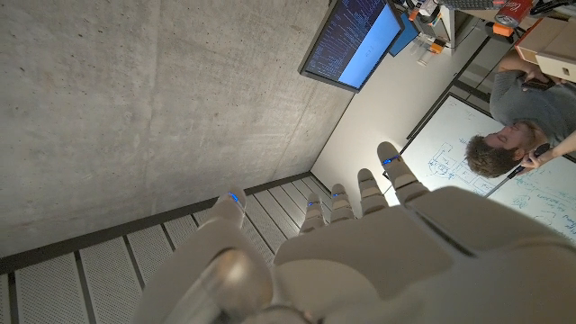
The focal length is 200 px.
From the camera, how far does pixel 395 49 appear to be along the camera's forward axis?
169.7 cm

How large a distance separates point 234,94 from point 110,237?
3.589 ft

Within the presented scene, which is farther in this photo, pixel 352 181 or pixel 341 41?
pixel 352 181

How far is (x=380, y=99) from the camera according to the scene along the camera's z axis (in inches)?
84.44

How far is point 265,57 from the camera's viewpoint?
1188mm

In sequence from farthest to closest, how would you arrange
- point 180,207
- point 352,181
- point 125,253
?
point 352,181 → point 180,207 → point 125,253

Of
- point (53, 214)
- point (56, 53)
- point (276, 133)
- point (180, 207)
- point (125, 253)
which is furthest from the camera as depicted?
point (276, 133)

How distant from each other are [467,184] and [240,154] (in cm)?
180.6

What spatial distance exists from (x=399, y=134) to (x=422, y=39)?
78.7 cm

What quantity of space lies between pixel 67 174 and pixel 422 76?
260.5 centimetres

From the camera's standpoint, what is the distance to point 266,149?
5.955ft

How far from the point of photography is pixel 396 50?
66.98 inches

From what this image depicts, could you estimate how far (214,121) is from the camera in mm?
1251

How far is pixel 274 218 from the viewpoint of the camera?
1875 millimetres

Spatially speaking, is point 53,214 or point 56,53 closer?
point 56,53

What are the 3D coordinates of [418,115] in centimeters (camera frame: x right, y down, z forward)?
(126.4, -50.4, 193.9)

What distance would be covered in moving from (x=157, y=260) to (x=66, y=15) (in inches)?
44.45

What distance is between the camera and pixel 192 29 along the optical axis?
0.860 meters

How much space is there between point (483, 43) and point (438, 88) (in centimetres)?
37.6

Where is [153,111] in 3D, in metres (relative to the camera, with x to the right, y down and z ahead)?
(-0.663, -0.274, 0.976)

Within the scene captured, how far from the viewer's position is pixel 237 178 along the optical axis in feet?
5.926

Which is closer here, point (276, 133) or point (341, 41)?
point (341, 41)

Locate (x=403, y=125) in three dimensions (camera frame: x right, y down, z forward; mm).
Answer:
(1169, -435, 2032)
